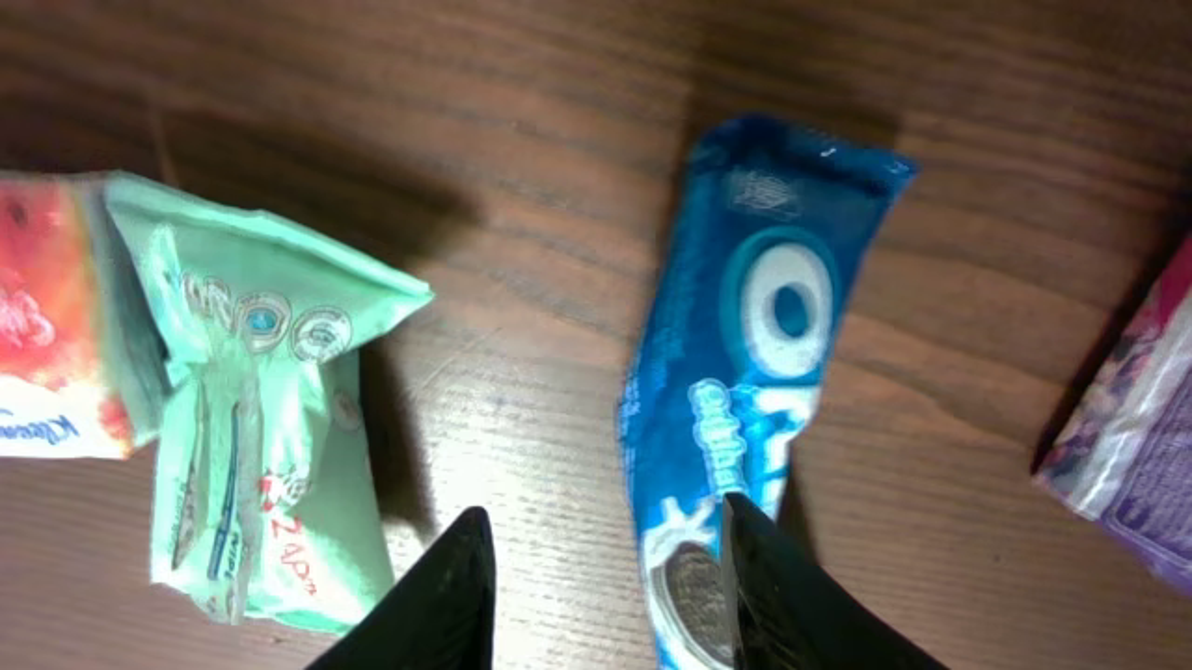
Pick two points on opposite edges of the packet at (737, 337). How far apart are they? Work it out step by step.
Real span ≈ 12.1 cm
Endpoints: (644, 586), (814, 133)
Span in the image = sqrt((814 - 644)^2 + (586 - 133)^2) = 484 px
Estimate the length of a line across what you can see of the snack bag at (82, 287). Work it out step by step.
Real span ≈ 7.2 cm
Endpoints: (82, 177), (82, 455)
Span in the image = 455 - 177 = 278 px
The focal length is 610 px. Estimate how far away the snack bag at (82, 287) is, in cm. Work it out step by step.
Distance from the camera = focal length * real span / span in the image = 610 * 7.2 / 278 = 15.8 cm
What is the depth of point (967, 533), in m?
0.196
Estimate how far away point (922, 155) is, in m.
0.170
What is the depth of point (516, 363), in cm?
18.5
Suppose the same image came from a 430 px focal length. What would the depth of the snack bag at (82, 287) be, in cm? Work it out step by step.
Distance from the camera = focal length * real span / span in the image = 430 * 7.2 / 278 = 11.1 cm
